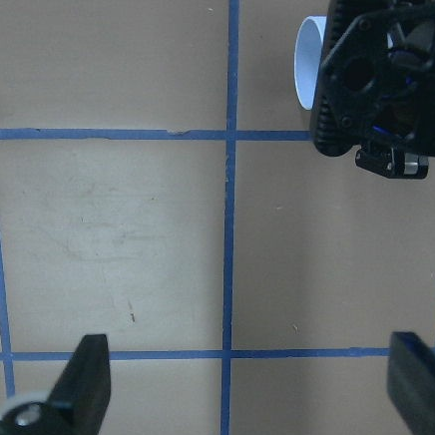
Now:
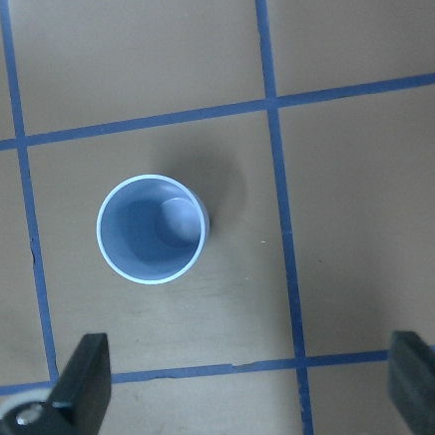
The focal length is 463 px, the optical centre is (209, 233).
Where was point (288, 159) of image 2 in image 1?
out of view
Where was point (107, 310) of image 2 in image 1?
[47, 62]
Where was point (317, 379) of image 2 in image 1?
[244, 153]
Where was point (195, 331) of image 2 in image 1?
[134, 94]
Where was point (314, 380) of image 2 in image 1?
[241, 154]
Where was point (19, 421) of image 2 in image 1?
on the gripper
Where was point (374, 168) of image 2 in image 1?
out of view
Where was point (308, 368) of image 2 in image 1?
[237, 141]
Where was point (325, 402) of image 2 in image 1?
[248, 174]
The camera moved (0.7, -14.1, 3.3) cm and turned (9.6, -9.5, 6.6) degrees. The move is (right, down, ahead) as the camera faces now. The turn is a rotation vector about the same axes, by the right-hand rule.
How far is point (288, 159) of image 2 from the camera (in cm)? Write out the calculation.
Match in image 1: out of view, so can't triangulate
Depth by eye ≈ 41.1 cm
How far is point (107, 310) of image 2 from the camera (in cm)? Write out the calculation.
Match in image 1: (47, 62)
Lens distortion: small
Without the rotation = (47, 62) rotated by (-9.6, 9.5, -6.6) degrees = (121, 165)
Parallax in y = 165 − 310 = -145 px
Pixels from centre = 165 − 233 = -68 px
Depth = (focal length × move down − pixels from centre × move ahead) / parallax = (463 × (-14.1) − (-68) × 3.3) / (-145) = (-6528.3 − (-224.4)) / (-145) = -6303.9 / (-145) = 43.5 cm
